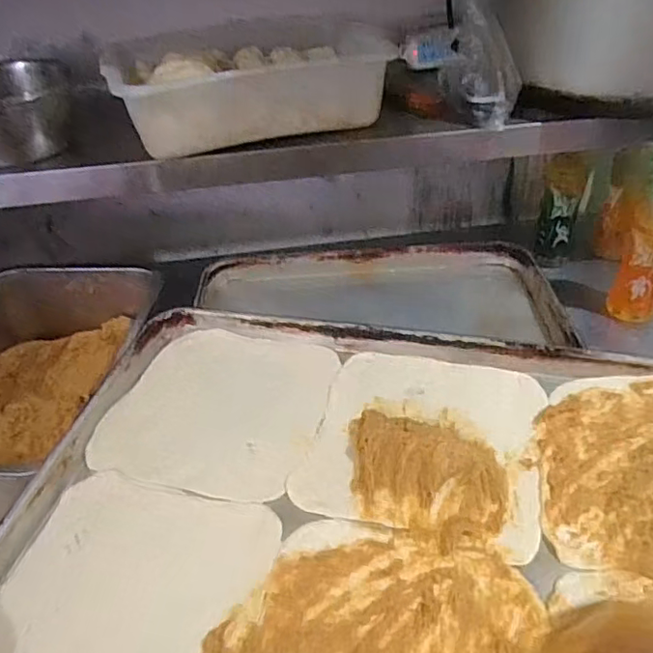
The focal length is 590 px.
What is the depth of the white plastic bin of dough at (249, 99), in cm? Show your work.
Edges: (114, 96), (398, 49)
True size ≈ 38.1 cm
Apparent size = sqrt((398 - 114)^2 + (96 - 49)^2) = 288 px
Depth = focal length * true size / apparent size = 590 * 38.1 / 288 = 78.1 cm
